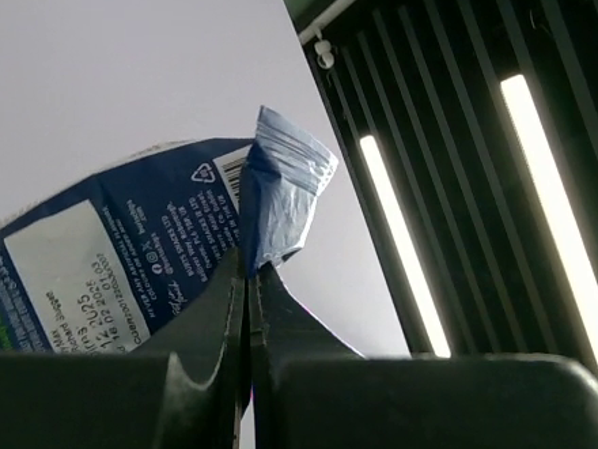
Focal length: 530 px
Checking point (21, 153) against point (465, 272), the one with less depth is point (21, 153).
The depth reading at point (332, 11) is 2.38m.
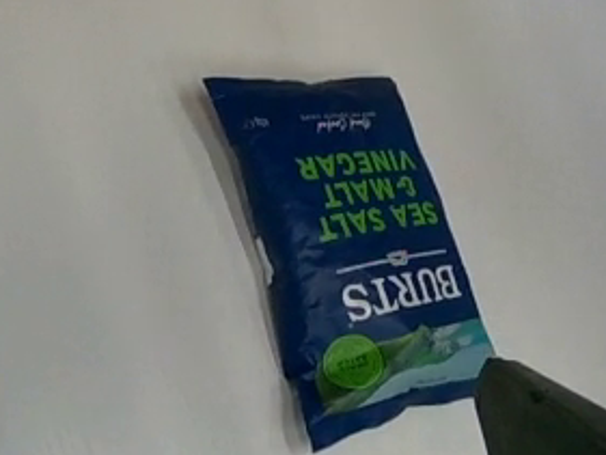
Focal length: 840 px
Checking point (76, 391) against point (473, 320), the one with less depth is point (76, 391).
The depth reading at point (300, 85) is 0.47m.
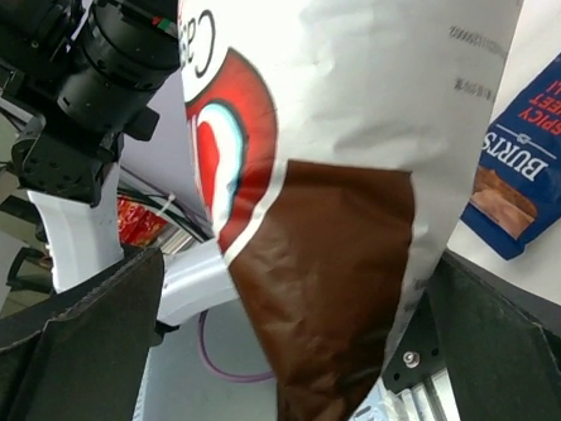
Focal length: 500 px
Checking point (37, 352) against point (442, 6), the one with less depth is point (37, 352).
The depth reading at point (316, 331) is 0.11m.
